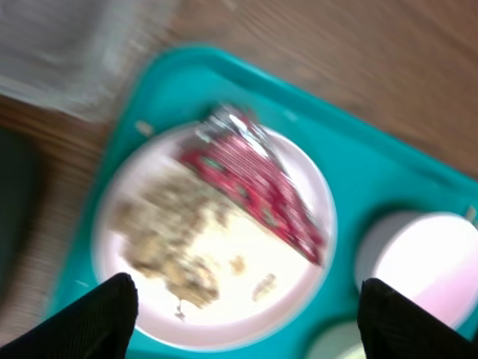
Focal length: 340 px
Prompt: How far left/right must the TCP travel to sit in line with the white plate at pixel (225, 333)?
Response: 20 mm left

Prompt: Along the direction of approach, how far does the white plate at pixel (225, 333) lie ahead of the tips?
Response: 131 mm

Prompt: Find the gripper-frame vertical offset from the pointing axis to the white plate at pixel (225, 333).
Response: 182 mm down

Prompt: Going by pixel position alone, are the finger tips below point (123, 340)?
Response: no

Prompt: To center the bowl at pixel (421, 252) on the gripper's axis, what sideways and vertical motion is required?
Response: 160 mm right, 134 mm down

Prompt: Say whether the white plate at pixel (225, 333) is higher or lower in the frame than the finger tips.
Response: lower

